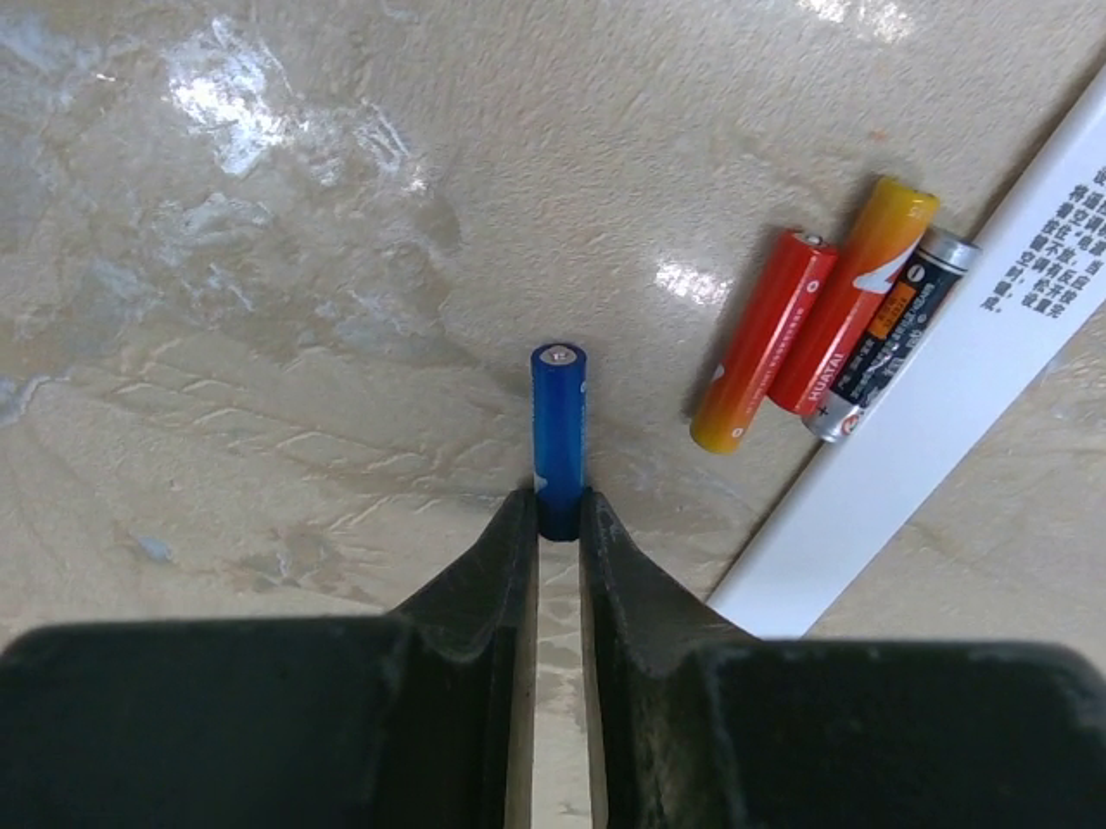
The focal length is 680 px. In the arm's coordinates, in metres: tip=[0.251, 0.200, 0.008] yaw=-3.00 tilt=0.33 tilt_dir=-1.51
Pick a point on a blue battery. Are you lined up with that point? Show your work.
Blue battery: at (559, 363)
Spot straight below the gripper: (560, 506)
Gap right in the picture: about 0.000 m
Gap up in the picture: about 0.038 m
Picture right, in the arm's axes = (cos(yaw), sin(yaw)) = (cos(-3.00), sin(-3.00)) = (-0.990, -0.141)
Picture up, in the arm's axes = (-sin(yaw), cos(yaw)) = (0.141, -0.990)
Move = gap right * picture right + gap up * picture up = 0.000 * (-0.990, -0.141) + 0.038 * (0.141, -0.990) = (0.005, -0.038) m
Target = tip + move = (0.251, 0.200) + (0.005, -0.038) = (0.256, 0.162) m
Distance to move = sqrt(0.005^2 + (-0.038)^2) = 0.038 m
Lined up (within 0.02 m)? 0.038 >= 0.02, so no
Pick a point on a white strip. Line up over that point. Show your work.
White strip: at (980, 354)
Spot straight below the gripper: (560, 506)
Gap right in the picture: about 0.080 m
Gap up in the picture: about 0.038 m
Picture right, in the arm's axes = (cos(yaw), sin(yaw)) = (cos(-3.00), sin(-3.00)) = (-0.990, -0.141)
Picture up, in the arm's axes = (-sin(yaw), cos(yaw)) = (0.141, -0.990)
Move = gap right * picture right + gap up * picture up = 0.080 * (-0.990, -0.141) + 0.038 * (0.141, -0.990) = (-0.074, -0.049) m
Target = tip + move = (0.251, 0.200) + (-0.074, -0.049) = (0.177, 0.151) m
Distance to move = sqrt((-0.074)^2 + (-0.049)^2) = 0.089 m
Lined up before the move (within 0.02 m)? 0.089 >= 0.02, so no
